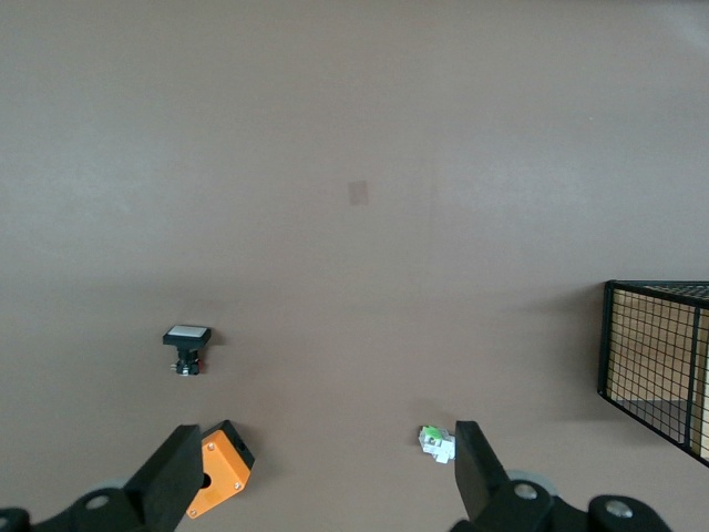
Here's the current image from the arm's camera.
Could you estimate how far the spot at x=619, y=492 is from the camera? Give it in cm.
59.4
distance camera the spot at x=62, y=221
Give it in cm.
54.4
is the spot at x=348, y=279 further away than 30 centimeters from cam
yep
